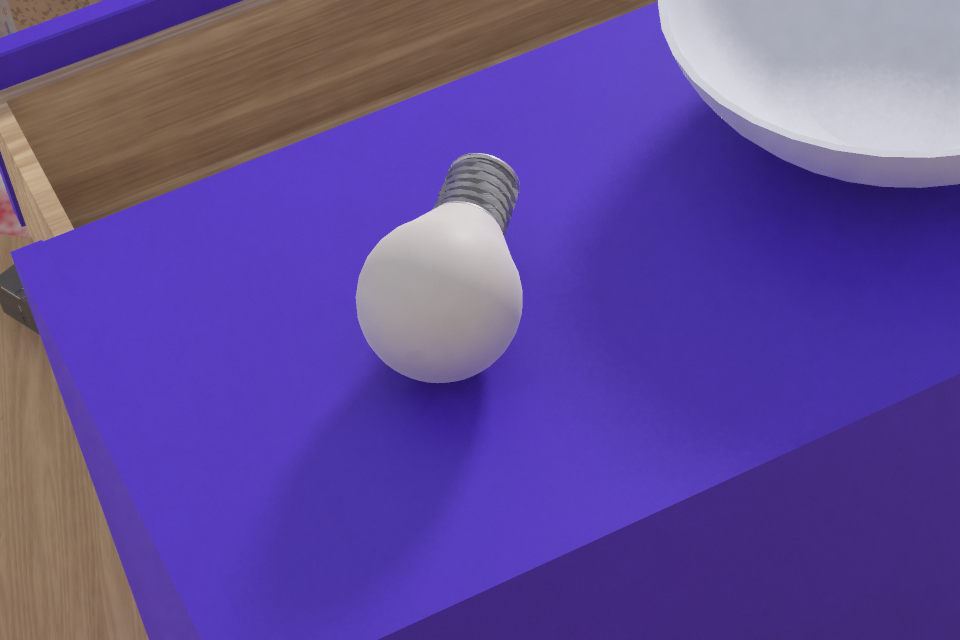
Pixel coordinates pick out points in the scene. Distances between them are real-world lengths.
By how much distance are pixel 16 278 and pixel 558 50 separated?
48.8cm

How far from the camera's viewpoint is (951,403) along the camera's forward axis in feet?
2.257

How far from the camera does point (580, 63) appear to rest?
2.644 ft

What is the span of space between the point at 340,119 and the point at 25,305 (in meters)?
0.311

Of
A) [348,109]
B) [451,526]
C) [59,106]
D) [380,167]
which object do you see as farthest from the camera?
[348,109]

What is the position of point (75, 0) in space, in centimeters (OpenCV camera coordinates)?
(-22.3, -17.6, 117.7)

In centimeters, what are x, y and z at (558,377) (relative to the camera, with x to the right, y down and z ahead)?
(2.6, 1.9, 69.5)

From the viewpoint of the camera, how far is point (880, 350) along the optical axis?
2.263 feet

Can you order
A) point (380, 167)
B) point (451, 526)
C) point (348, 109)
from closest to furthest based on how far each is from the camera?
point (451, 526), point (380, 167), point (348, 109)

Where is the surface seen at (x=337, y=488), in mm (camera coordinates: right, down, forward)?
(-45, 53, 672)

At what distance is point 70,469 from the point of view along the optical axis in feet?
3.707

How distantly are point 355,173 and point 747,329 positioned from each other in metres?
0.162

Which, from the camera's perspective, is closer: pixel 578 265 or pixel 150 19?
pixel 578 265

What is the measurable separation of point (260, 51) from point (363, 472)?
297 mm

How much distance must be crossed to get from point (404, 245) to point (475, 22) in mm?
312

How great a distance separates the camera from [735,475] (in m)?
0.660

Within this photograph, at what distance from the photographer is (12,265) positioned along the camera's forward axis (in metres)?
1.205

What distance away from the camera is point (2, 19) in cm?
128.9

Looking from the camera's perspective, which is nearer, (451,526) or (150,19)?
(451,526)

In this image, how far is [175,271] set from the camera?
2.455 ft

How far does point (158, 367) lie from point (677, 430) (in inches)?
6.94

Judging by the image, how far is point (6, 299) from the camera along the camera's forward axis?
1202 mm
